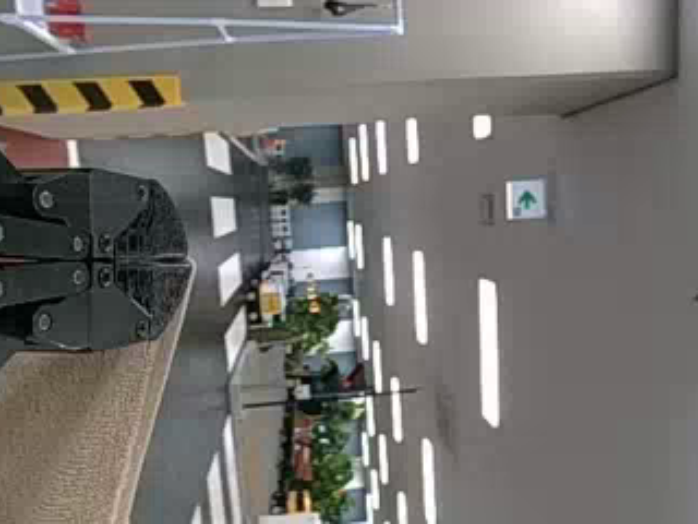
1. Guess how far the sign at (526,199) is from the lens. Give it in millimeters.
I'd estimate 2784 mm.
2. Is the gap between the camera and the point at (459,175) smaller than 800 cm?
yep
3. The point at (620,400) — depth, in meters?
2.345 m or so.
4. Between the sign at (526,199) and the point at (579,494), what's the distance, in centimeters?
roughly 178.5 cm
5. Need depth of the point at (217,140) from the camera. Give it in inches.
Close to 272.8 in.
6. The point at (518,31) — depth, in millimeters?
Around 1735 mm.
